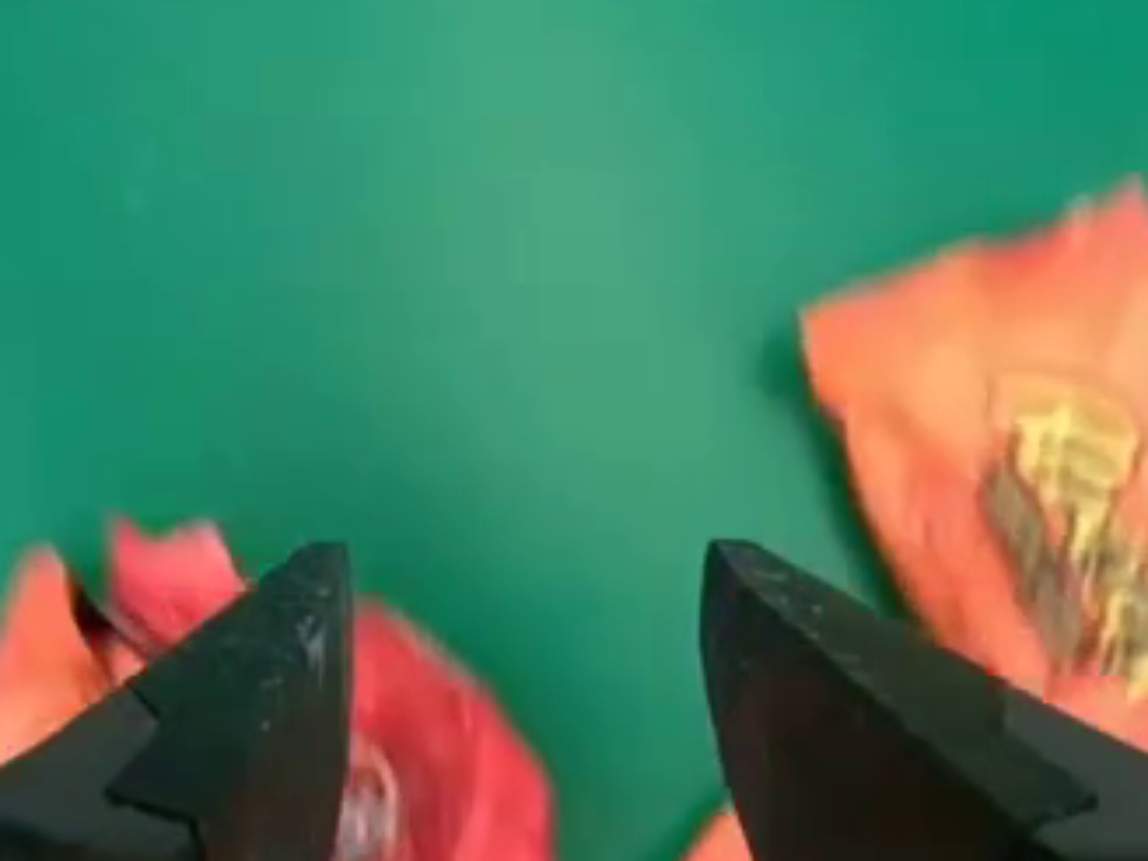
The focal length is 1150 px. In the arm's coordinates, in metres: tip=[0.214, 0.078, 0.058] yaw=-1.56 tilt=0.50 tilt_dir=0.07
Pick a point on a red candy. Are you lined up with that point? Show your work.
Red candy: at (428, 778)
Going straight down, the gripper lands at: (510, 587)
Gap right in the picture ~ -0.011 m
Gap up in the picture ~ -0.025 m
Picture right, in the arm's axes = (cos(yaw), sin(yaw)) = (cos(-1.56), sin(-1.56)) = (0.011, -1.000)
Picture up, in the arm's axes = (-sin(yaw), cos(yaw)) = (1.000, 0.011)
Move = gap right * picture right + gap up * picture up = -0.011 * (0.011, -1.000) + (-0.025) * (1.000, 0.011) = (-0.025, 0.011) m
Target = tip + move = (0.214, 0.078) + (-0.025, 0.011) = (0.189, 0.089) m
Length of the move = sqrt((-0.025)**2 + 0.011**2) = 0.027 m
Lined up (within 0.02 m)? 0.027 >= 0.02, so no
